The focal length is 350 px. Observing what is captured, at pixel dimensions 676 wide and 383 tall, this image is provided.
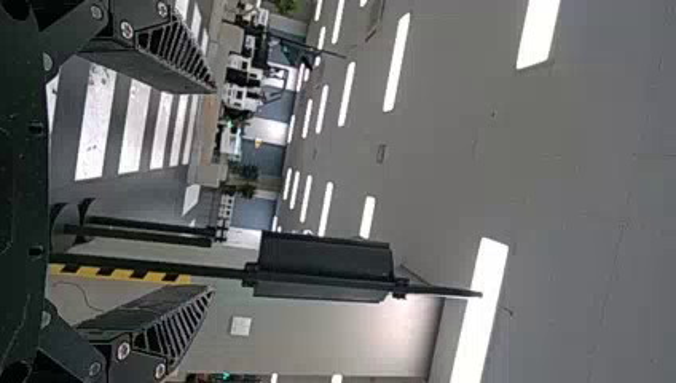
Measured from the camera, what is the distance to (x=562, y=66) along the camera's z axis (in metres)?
1.986

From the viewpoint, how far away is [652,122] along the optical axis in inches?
58.75

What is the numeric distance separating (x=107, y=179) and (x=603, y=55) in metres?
3.319

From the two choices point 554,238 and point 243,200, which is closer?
point 554,238

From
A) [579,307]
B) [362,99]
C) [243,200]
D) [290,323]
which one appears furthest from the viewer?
[243,200]

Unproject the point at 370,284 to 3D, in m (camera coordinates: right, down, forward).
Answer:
(0.159, 0.477, 1.727)

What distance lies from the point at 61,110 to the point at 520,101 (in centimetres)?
275.2

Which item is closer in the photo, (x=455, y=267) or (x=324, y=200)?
(x=455, y=267)

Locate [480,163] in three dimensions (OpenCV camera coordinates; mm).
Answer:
(1060, -194, 2574)

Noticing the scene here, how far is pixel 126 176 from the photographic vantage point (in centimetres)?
304.3

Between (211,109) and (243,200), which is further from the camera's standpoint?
(243,200)

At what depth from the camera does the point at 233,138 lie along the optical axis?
361.58 inches

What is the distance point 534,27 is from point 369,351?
2.523 m

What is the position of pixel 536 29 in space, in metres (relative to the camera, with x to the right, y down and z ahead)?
(1.279, -1.036, 2.213)

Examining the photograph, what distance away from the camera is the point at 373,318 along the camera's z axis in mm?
2555

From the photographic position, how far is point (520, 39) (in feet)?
7.725

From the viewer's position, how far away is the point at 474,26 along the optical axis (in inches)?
113.79

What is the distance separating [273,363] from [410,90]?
3039mm

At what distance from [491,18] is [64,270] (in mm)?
3418

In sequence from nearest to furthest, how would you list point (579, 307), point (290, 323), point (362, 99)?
point (579, 307) → point (290, 323) → point (362, 99)

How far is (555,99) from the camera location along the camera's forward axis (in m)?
2.000

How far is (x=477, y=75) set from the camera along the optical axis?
276.1cm

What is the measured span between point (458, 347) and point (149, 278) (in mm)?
2151
